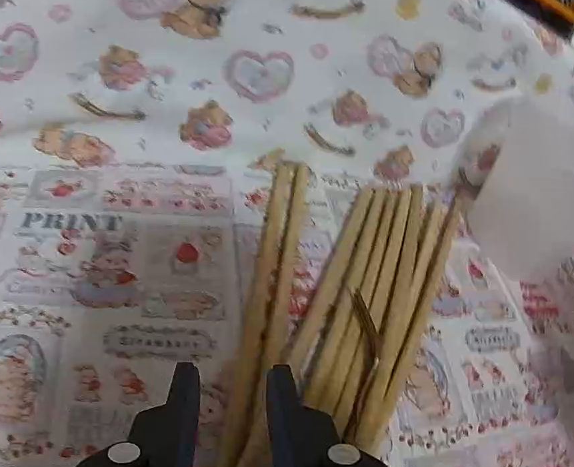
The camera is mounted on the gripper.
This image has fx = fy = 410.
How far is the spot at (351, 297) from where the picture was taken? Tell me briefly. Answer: The spot at (351, 297) has a depth from the camera of 19.0cm.
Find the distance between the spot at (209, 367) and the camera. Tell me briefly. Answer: Along the camera's viewing axis, the spot at (209, 367) is 15.1cm out.
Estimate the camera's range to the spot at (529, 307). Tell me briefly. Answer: Measured from the camera, the spot at (529, 307) is 22.9cm away.
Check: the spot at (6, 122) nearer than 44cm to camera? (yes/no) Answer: Yes
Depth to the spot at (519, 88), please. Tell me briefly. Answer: In camera coordinates, the spot at (519, 88) has a depth of 24.1cm.
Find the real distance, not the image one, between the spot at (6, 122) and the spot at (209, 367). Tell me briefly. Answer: The 3D distance between the spot at (6, 122) and the spot at (209, 367) comes to 16.9cm.
